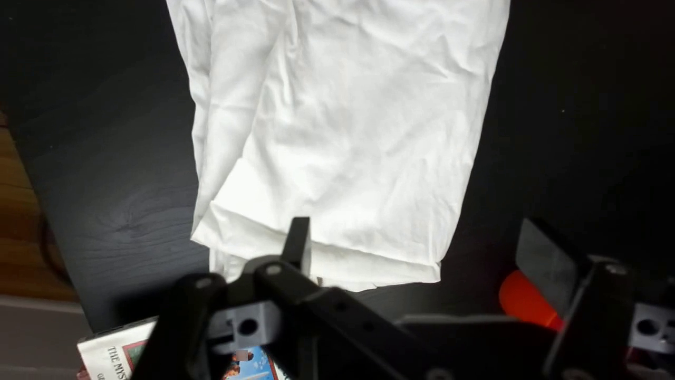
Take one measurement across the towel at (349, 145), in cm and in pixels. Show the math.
Real span ≈ 24.6 cm
Opposite edges: (194, 145), (478, 145)
Span in the image = 478 − 194 = 284 px
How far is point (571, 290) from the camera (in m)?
0.12
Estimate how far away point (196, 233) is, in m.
0.31
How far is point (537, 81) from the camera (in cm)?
36.1
